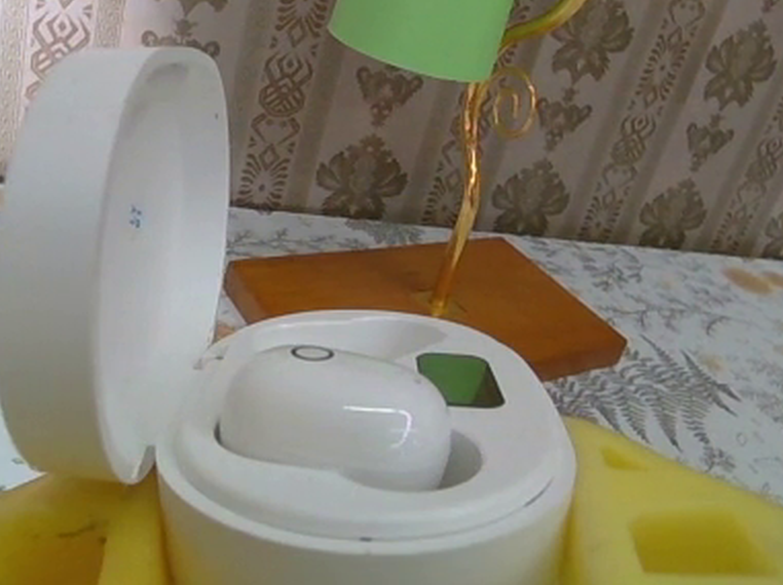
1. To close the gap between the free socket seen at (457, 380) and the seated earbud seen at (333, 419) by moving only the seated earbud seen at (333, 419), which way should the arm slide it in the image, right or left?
right
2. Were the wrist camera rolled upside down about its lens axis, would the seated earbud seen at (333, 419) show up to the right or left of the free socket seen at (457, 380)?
right
